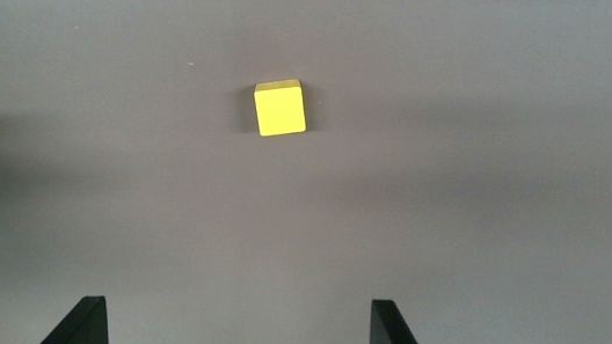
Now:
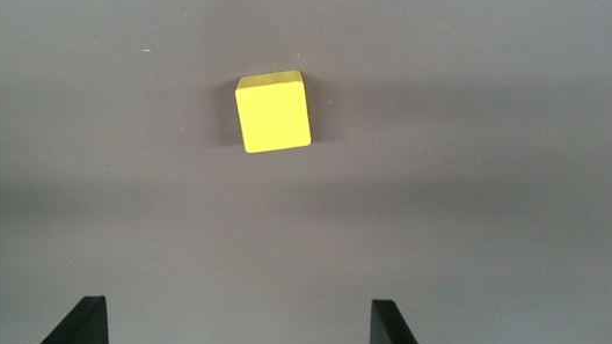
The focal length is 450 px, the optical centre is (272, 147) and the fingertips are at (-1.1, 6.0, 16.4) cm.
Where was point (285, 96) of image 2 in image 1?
[289, 97]
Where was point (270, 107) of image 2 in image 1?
[280, 104]
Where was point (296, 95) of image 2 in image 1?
[296, 96]
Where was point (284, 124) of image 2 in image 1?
[289, 116]
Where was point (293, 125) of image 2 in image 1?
[294, 118]
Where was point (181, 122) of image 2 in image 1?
[213, 115]
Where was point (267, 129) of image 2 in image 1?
[276, 119]
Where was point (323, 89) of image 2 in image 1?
[316, 93]
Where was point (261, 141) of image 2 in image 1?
[272, 128]
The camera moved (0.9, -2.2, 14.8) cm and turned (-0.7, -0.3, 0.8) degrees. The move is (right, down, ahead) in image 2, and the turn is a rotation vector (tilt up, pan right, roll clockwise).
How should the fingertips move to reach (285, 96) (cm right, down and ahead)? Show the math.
Match in image 1: (289, 97)
Lens distortion: small
Without the rotation = (289, 97) rotated by (0.7, 0.3, -0.8) degrees = (291, 91)
Shift in x = 291 - 285 = 6 px, too small to triangulate
Depth ≈ 32.0 cm
Right of the camera = (x - centre x) × depth / focal length = (285 - 272) × 32.0 / 450 = 0.9 cm
Down from the camera = (y - centre y) × depth / focal length = (96 - 147) × 32.0 / 450 = -3.6 cm
Offset = (right, down, depth) - fingertips = (0.9, -3.6, 32.0) - (-1.1, 6.0, 16.4) = (2.0, -9.6, 15.6) cm
Between the fingers? no
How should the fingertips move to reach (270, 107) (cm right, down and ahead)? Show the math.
Match in image 1: (280, 104)
Lens distortion: small, but the parallax is too slight for a reliable depth
Depth ≈ 32.2 cm
Right of the camera = (x - centre x) × depth / focal length = (270 - 272) × 32.2 / 450 = -0.1 cm
Down from the camera = (y - centre y) × depth / focal length = (107 - 147) × 32.2 / 450 = -2.9 cm
Offset = (right, down, depth) - fingertips = (-0.1, -2.9, 32.2) - (-1.1, 6.0, 16.4) = (1.0, -8.9, 15.8) cm
Between the fingers? no
